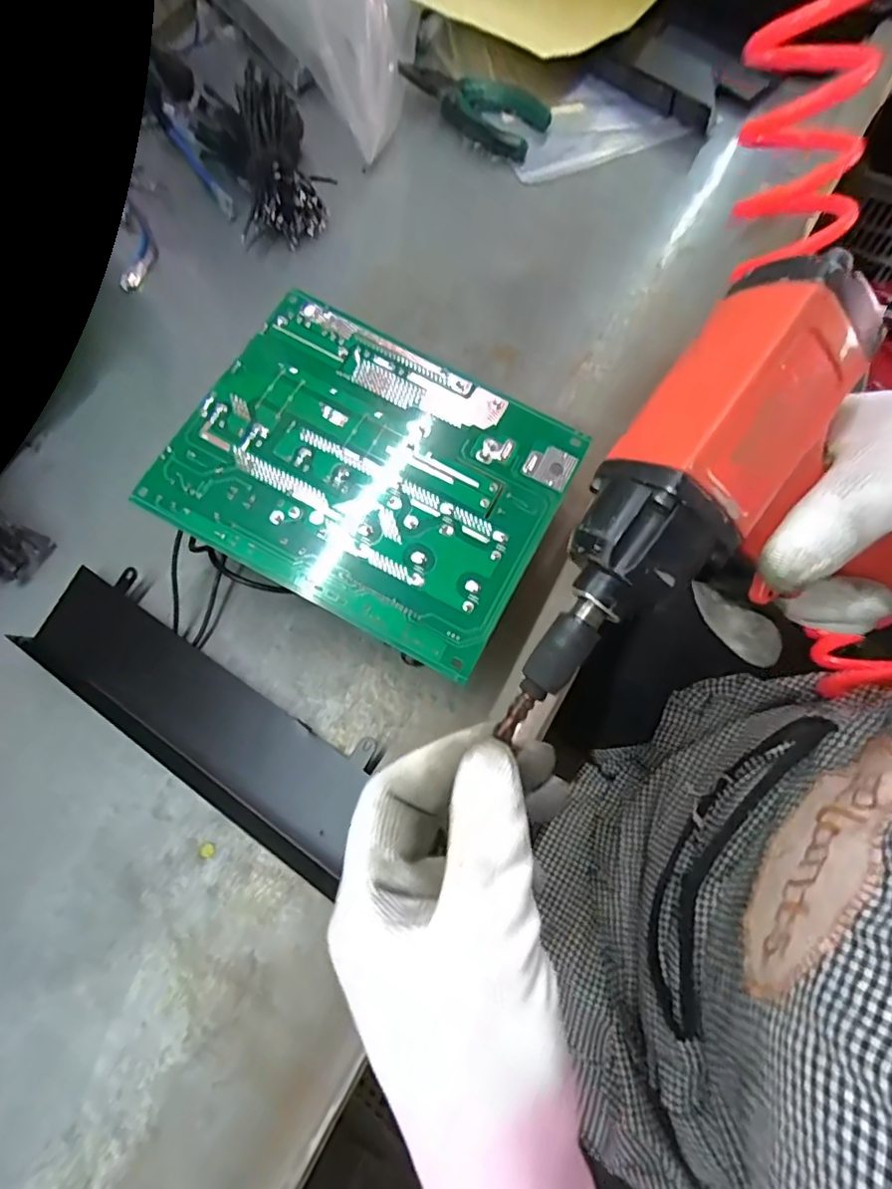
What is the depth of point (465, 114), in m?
0.467
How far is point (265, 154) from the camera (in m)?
0.425
